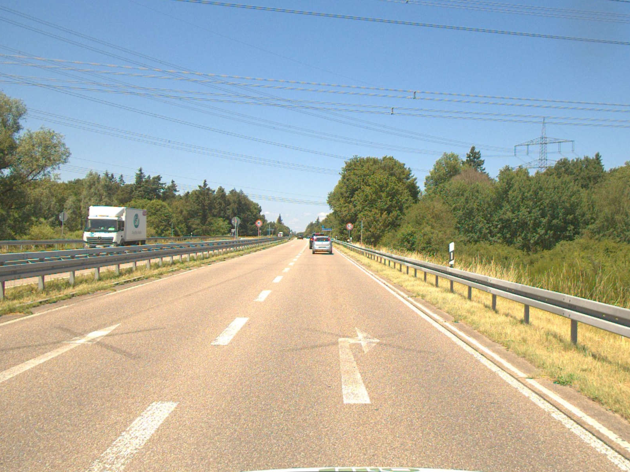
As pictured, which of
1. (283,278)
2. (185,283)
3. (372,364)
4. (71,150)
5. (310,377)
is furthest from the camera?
(71,150)

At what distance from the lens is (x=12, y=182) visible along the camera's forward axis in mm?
56921

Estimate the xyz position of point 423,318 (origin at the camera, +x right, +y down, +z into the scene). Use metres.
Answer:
(2.10, 1.51, 12.20)

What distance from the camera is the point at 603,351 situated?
8.44m

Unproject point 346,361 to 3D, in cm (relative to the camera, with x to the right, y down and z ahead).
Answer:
(39, 149, 794)

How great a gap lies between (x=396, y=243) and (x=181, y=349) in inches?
1527

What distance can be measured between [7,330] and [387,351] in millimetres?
6111

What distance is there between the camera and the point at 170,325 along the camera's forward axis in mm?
10942

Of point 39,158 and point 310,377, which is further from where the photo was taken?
point 39,158

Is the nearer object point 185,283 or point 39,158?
point 185,283

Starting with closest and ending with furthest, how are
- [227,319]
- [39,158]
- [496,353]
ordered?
[496,353] → [227,319] → [39,158]

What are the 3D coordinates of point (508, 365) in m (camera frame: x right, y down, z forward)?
(2.36, 1.50, 7.68)

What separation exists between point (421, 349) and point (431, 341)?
0.80m

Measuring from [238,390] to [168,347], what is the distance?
9.19ft

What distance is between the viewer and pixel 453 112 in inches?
1895

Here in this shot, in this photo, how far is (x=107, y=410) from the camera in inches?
223

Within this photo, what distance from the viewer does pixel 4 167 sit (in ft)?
183

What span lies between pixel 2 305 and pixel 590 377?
11171 millimetres

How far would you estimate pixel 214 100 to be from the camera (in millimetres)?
45463

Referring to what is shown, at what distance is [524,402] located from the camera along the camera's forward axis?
595 cm

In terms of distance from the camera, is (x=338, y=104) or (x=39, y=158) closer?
(x=338, y=104)

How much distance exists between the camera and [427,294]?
54.7ft

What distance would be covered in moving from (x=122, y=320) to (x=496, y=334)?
21.1 ft
